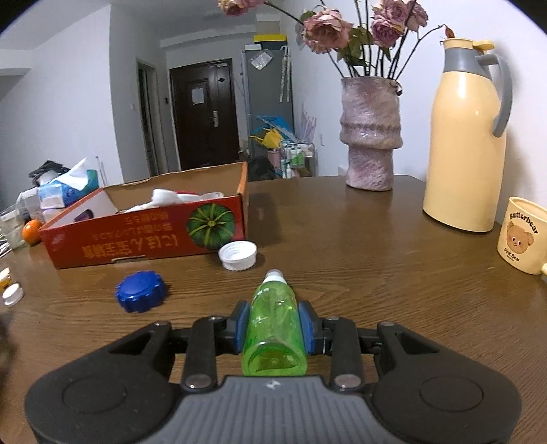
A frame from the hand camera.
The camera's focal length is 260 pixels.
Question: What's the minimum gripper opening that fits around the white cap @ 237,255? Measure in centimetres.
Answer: 4

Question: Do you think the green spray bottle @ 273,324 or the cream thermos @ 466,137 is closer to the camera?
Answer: green spray bottle

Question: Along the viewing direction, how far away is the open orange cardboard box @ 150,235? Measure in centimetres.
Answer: 29

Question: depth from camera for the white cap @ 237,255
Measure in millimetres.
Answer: 271

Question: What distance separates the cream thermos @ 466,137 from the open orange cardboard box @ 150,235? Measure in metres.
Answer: 0.45

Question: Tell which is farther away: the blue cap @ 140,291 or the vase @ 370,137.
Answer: vase

